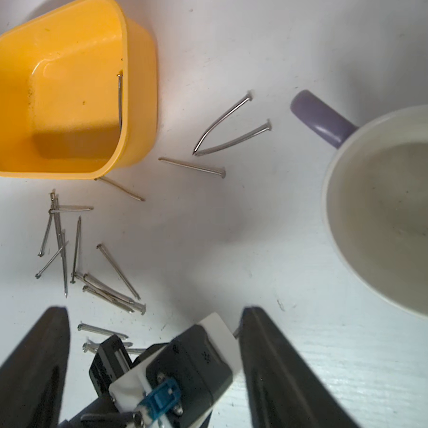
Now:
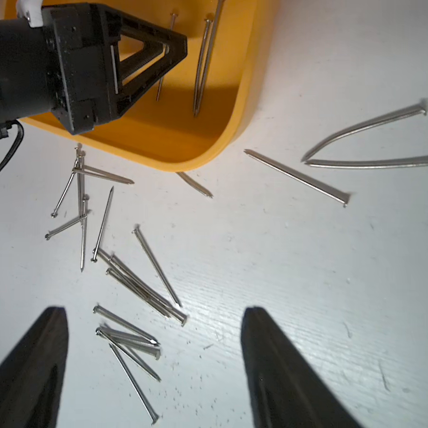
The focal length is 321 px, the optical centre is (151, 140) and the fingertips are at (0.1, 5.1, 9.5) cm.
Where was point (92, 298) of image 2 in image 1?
[76, 318]
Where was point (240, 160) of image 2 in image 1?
[158, 167]
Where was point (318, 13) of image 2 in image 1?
[181, 54]
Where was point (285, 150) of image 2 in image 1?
[182, 150]
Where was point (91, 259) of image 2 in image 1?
[71, 282]
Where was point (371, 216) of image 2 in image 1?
[240, 179]
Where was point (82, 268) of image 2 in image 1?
[66, 294]
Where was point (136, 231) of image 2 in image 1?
[100, 246]
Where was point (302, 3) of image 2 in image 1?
[171, 50]
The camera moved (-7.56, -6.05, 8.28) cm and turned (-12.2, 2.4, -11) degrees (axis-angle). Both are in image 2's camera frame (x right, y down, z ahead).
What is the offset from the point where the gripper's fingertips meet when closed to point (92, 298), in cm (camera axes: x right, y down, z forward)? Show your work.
In image 1: (76, 318)
Lens distortion: small
With the camera's turn undone = (76, 318) rotated by (12.2, -2.4, 11) degrees = (44, 222)
Disparity in y = 222 − 298 = -76 px
Pixels from centre = 222 − 140 = 82 px
Depth = (focal length × move down − pixels from centre × move ahead) ÷ disparity = (321 × (-6.05) − 82 × 8.28) ÷ (-76) = (-1942.05 − 678.96) ÷ (-76) = -2621.01 ÷ (-76) = 34.5 cm
Right of the camera ≈ -6.4 cm
Down from the camera ≈ 15.9 cm
From the fingertips = (right, down, depth) − fingertips = (-6.4, 15.9, 34.5) − (0.1, 5.1, 9.5) = (-6.5, 10.8, 25.0) cm
Would closing now pinch that exact spot? no
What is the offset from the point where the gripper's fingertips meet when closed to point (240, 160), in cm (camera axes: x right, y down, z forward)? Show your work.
In image 1: (158, 167)
Lens distortion: small
With the camera's turn undone = (158, 167) rotated by (12.2, -2.4, 11) degrees = (146, 98)
Disparity in x = 146 − 240 = -94 px
Pixels from centre = 146 − 151 = -5 px
Depth = (focal length × move right − pixels from centre × move ahead) ÷ disparity = (321 × (-7.56) − (-5) × 8.28) ÷ (-94) = (-2426.76 − (-41.4)) ÷ (-94) = -2385.36 ÷ (-94) = 25.4 cm
Right of the camera = (x − centre x) × depth ÷ focal length = (240 − 151) × 25.4 ÷ 321 = 7.0 cm
Down from the camera = (y − centre y) × depth ÷ focal length = (160 − 140) × 25.4 ÷ 321 = 1.6 cm
From the fingertips = (right, down, depth) − fingertips = (7.0, 1.6, 25.4) − (0.1, 5.1, 9.5) = (6.9, -3.5, 15.9) cm
Would closing now pinch that exact spot? no
